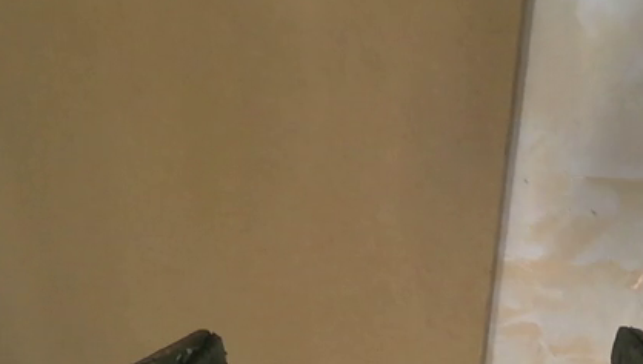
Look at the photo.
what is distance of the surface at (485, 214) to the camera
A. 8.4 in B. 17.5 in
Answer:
A
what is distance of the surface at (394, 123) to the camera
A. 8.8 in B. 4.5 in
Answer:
A
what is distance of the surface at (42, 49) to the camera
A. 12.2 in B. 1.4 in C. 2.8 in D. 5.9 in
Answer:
A
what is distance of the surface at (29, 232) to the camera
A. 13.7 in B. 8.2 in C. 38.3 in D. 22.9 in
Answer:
A
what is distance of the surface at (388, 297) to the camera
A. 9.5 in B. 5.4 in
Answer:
A
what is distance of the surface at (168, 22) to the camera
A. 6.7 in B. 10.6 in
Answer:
B
